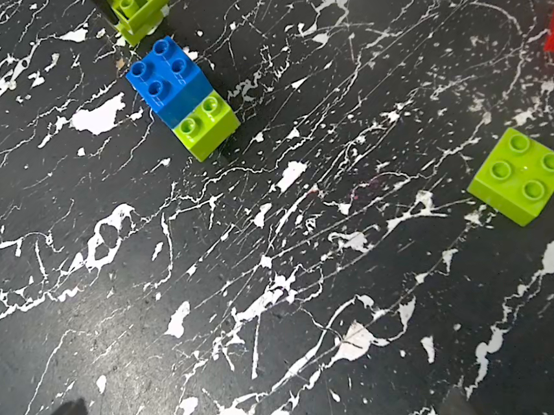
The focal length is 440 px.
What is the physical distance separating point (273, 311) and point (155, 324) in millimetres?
68

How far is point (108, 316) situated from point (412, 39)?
0.781 ft

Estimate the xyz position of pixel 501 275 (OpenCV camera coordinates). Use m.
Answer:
(0.110, 0.030, 0.219)

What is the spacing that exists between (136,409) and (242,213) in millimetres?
113

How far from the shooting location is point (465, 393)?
0.210m

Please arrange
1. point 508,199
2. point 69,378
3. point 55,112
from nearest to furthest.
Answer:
1. point 508,199
2. point 69,378
3. point 55,112

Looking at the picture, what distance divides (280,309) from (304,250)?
3.2 centimetres

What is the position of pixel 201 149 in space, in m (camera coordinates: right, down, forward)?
(-0.042, -0.030, 0.239)

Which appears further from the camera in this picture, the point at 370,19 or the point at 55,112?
the point at 55,112

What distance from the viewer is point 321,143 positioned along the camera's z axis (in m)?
0.257

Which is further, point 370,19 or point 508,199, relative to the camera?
point 370,19

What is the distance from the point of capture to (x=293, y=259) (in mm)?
243

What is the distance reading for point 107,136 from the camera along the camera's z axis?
0.949 feet

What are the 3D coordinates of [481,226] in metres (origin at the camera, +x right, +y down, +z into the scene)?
(0.104, 0.009, 0.227)

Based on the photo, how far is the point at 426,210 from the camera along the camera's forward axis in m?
0.235

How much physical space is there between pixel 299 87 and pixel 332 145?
44 mm

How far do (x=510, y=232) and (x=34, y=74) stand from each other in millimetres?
330

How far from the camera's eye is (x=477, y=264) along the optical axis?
0.223m

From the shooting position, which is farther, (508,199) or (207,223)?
(207,223)

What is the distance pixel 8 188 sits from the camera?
0.968 feet

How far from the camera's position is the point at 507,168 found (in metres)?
0.210

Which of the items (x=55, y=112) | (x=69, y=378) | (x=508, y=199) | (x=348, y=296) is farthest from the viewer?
(x=55, y=112)

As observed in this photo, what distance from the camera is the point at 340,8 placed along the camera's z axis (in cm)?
27.7
